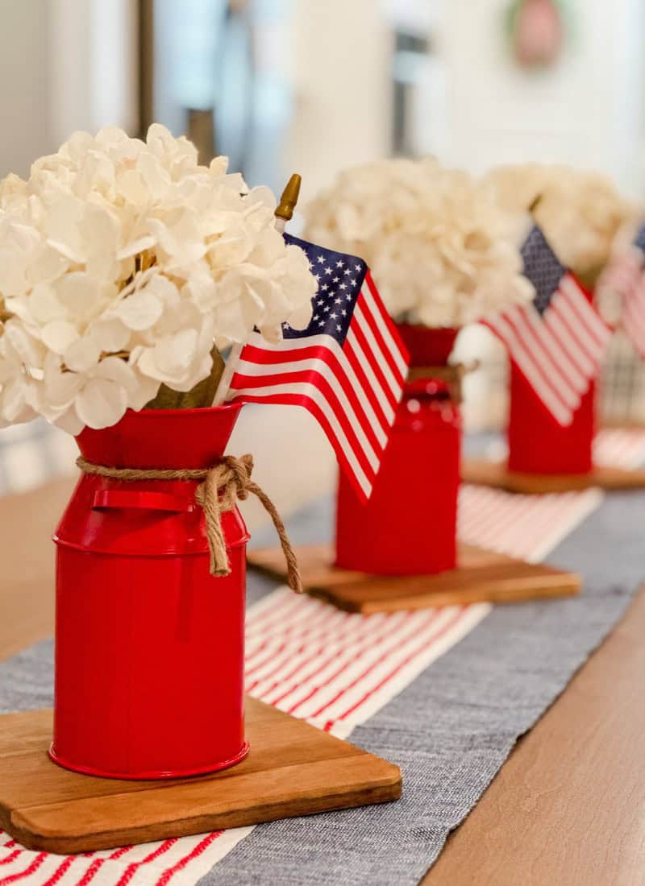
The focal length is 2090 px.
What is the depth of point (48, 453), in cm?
202.5
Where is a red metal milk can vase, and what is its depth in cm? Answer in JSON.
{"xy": [149, 608], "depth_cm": 110.7}
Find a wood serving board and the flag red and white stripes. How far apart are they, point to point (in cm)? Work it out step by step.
Wood serving board: pixel (421, 589), depth ≈ 156.1 cm
Flag red and white stripes: pixel (334, 365), depth ≈ 119.6 cm
Offset across the image ≈ 16.8 cm
Depth offset = 156.1 − 119.6 = 36.5 cm
Total distance = √(offset across the image² + depth offset²) = √(16.8² + 36.5²) = 40.2 cm
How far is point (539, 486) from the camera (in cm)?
202.1
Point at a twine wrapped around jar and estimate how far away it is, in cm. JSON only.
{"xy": [213, 503], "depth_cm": 110.0}
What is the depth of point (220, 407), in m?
1.11
